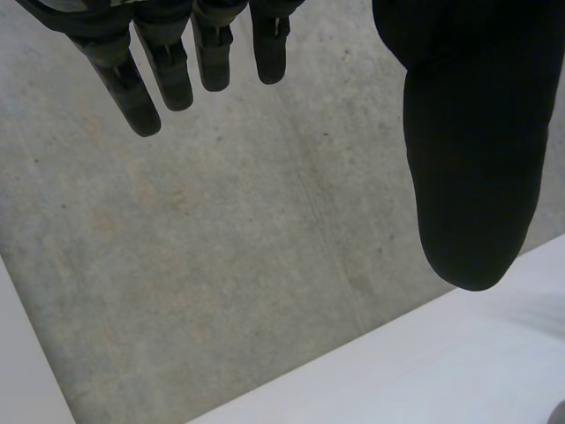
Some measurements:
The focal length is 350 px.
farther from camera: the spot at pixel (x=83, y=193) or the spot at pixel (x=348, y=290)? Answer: spot at pixel (x=348, y=290)
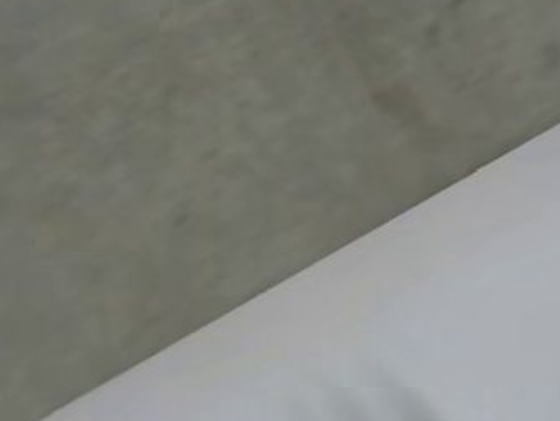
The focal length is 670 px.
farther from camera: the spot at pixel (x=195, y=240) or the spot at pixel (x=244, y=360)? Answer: spot at pixel (x=195, y=240)
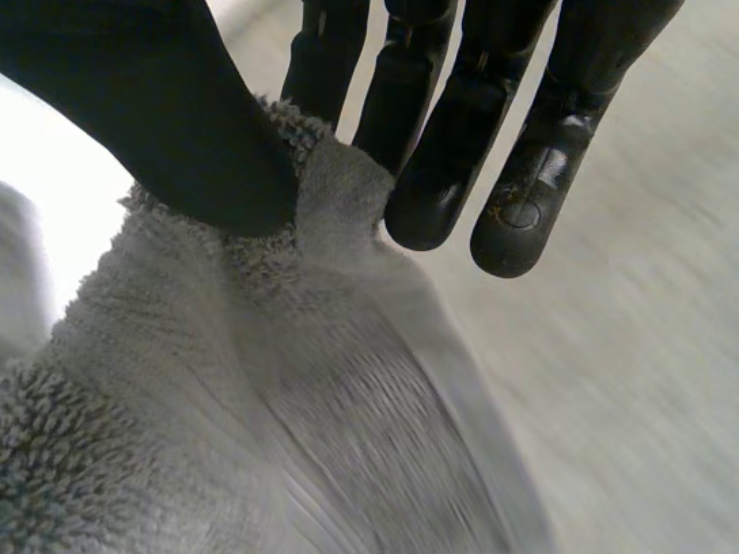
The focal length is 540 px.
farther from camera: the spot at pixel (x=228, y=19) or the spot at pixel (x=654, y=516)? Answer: spot at pixel (x=228, y=19)
